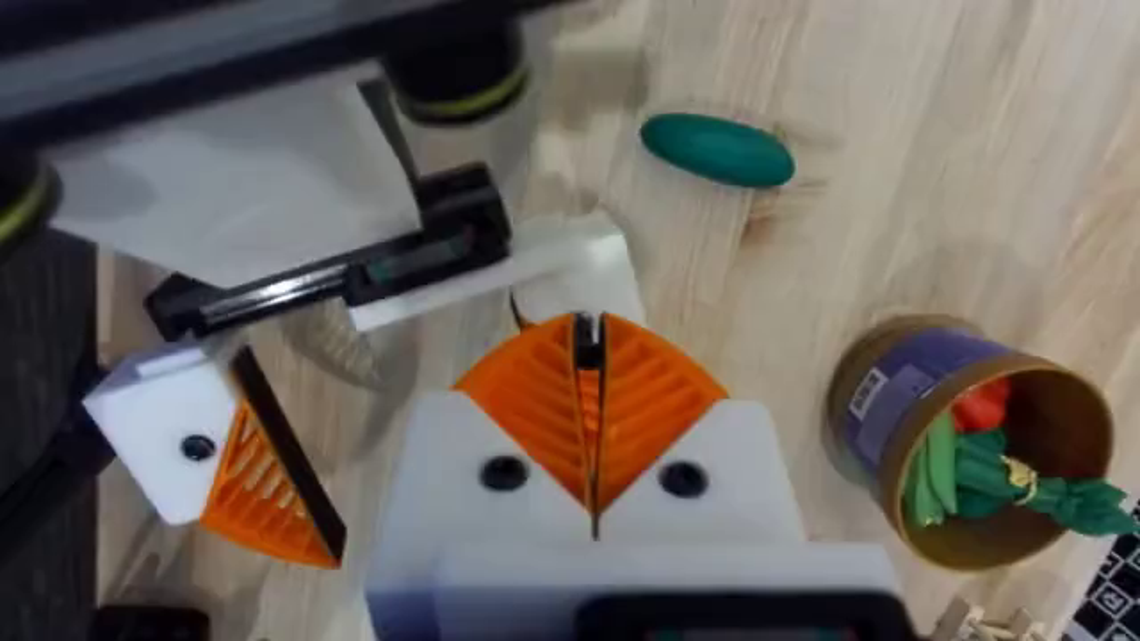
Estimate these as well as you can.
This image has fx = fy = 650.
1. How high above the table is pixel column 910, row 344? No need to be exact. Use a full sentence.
Relative to the table, the height of pixel column 910, row 344 is 41 mm.
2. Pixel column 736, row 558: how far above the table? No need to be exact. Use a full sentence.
Measured up from the table, pixel column 736, row 558 is at 316 mm.
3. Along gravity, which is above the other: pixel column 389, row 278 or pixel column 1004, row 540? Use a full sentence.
The one that's higher is pixel column 389, row 278.
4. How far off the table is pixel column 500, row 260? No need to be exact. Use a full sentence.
Measured up from the table, pixel column 500, row 260 is at 194 mm.
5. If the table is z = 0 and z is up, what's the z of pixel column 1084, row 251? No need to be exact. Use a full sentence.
Pixel column 1084, row 251 is 0 mm above the table.
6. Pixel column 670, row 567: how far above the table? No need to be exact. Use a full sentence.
Relative to the table, the height of pixel column 670, row 567 is 316 mm.
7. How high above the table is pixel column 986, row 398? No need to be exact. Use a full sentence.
Relative to the table, the height of pixel column 986, row 398 is 66 mm.
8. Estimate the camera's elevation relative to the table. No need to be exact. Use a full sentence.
The lens's height over the table is 377 mm.
